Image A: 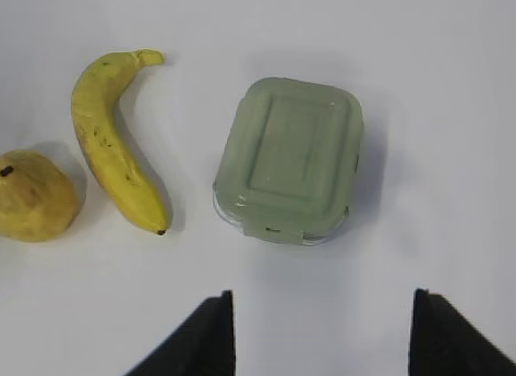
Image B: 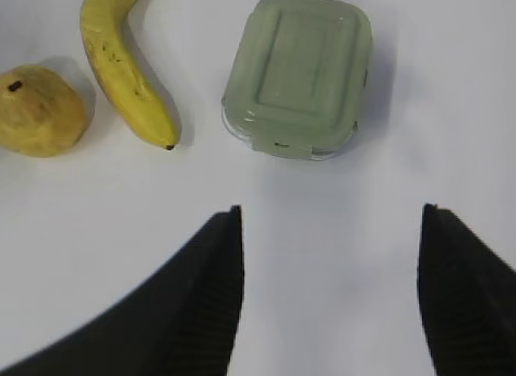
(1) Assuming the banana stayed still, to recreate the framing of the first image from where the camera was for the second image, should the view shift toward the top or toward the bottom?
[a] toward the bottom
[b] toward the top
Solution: [b] toward the top
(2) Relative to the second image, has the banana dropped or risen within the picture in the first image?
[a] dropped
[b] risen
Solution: [a] dropped
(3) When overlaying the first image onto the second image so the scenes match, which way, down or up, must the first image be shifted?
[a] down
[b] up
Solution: [b] up
